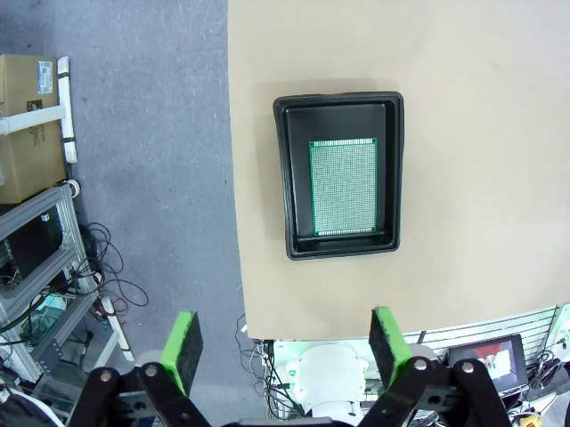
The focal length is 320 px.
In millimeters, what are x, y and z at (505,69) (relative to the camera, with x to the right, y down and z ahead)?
(286, -191, 314)

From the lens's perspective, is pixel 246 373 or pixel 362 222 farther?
pixel 246 373

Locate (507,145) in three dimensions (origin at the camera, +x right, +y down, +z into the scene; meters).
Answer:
(0.300, -0.097, 0.353)

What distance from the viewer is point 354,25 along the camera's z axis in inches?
12.07

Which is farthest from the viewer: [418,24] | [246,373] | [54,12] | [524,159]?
[246,373]

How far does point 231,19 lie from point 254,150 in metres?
0.16

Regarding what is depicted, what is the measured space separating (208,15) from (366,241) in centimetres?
107.5

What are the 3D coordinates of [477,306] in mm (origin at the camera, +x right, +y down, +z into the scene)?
(324, 151, 458)

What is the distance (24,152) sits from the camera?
0.95 meters

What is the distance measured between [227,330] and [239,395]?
60.7 centimetres

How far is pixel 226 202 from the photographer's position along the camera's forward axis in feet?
4.30

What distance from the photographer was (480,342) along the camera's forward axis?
67.5 cm

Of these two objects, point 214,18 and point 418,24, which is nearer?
point 418,24

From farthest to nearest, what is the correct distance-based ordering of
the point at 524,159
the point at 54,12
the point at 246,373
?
the point at 246,373, the point at 54,12, the point at 524,159

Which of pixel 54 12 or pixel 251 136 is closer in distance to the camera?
pixel 251 136

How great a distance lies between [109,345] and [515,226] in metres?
1.90

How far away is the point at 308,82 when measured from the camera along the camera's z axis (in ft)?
1.09

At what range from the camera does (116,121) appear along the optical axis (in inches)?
46.57

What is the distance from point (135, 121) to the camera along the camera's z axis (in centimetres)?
118.3

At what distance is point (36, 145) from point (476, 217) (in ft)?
4.82

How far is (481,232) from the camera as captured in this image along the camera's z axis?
405mm

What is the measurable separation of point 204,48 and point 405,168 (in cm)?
100.9

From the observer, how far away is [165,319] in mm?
1596
